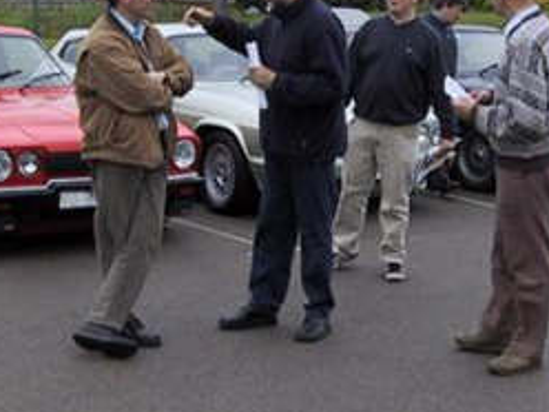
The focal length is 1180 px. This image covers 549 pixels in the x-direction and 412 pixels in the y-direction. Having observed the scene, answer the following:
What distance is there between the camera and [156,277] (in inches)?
300

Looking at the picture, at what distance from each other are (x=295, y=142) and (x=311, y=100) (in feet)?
0.86

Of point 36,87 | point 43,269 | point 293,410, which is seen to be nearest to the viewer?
point 293,410

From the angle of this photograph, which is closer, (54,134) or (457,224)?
(54,134)

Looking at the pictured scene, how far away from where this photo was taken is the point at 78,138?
806 cm

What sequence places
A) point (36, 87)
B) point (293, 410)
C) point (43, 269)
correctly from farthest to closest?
point (36, 87) → point (43, 269) → point (293, 410)

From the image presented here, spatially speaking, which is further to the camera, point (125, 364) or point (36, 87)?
point (36, 87)

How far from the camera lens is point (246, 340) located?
248 inches

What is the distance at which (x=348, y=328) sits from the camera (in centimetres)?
653

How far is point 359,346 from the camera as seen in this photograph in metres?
6.20

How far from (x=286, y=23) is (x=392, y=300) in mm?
1957

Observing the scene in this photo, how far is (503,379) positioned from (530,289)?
454 mm

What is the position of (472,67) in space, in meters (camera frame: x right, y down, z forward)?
(1.95, -1.36, 11.49)

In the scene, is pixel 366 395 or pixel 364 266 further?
pixel 364 266

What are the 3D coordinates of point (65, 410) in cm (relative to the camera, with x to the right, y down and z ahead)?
(-91, 89, 522)

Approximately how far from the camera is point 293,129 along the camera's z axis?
6131 mm

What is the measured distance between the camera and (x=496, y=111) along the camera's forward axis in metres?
5.65

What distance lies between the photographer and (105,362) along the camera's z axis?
19.4 ft

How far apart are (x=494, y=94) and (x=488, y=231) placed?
356 centimetres

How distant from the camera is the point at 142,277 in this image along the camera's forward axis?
5.99 m

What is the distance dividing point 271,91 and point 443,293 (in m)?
2.01

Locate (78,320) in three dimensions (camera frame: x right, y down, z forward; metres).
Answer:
(-1.08, 0.63, 6.62)

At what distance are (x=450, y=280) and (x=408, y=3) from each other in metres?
1.82
